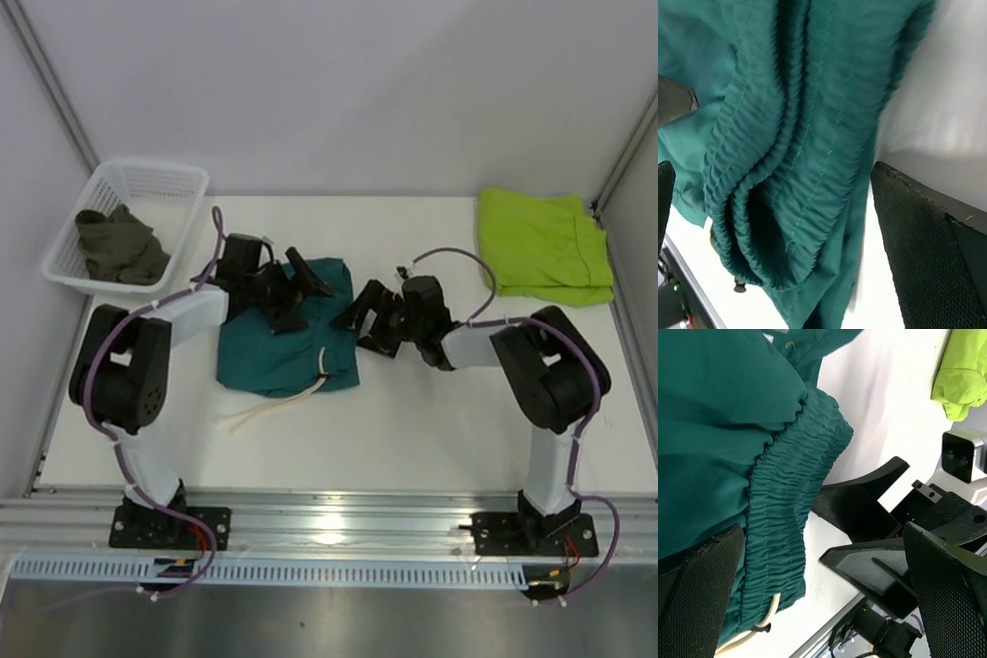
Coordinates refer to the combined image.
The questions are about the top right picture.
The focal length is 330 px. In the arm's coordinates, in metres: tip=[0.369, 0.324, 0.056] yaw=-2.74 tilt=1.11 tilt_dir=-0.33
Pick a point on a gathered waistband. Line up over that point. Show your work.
Gathered waistband: pixel (811, 125)
Going straight down, the gripper lands at: (809, 174)
Error right in the picture ≈ -0.002 m
Error up in the picture ≈ 0.025 m
Picture right, in the arm's axes = (cos(yaw), sin(yaw)) = (cos(-2.74), sin(-2.74)) = (-0.920, -0.391)
Picture up, in the arm's axes = (-sin(yaw), cos(yaw)) = (0.391, -0.920)
Move = error right × picture right + error up × picture up = -0.002 × (-0.920, -0.391) + 0.025 × (0.391, -0.920) = (0.012, -0.022) m
New position = tip + move = (0.369, 0.324) + (0.012, -0.022) = (0.381, 0.302) m
Length of the move = √(0.012² + (-0.022)²) = 0.025 m
Lined up to begin with (within 0.02 m)? 0.025 ≥ 0.02, so no
